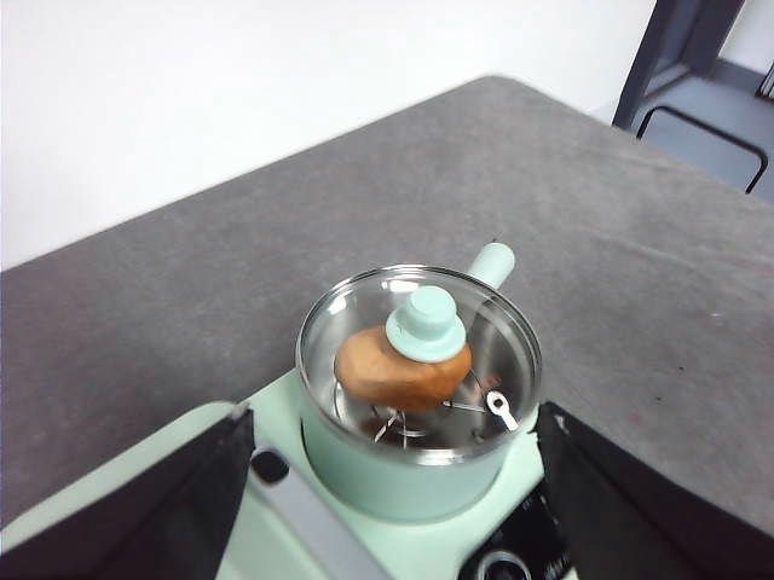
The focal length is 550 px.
- Along the approach direction, how far must the gripper still advance to reach the potato at (390, 372), in cm? Leave out the unit.
= 20.5
- Measure how far the small steamer at (419, 464) is from the gripper's fingertips. Give it in cm. Leave out the unit.
= 19.1
- What's the distance from my viewpoint to the lid at (423, 324), in cm? Leave out the unit.
= 32.8
- sideways move needed to align with the lid at (423, 324), in cm? Leave out the unit. Use signs: + is right.
= +1.5
- sideways offset the potato at (390, 372) vs gripper
Give it in cm. Leave out the unit. Positive means right.
= -0.5
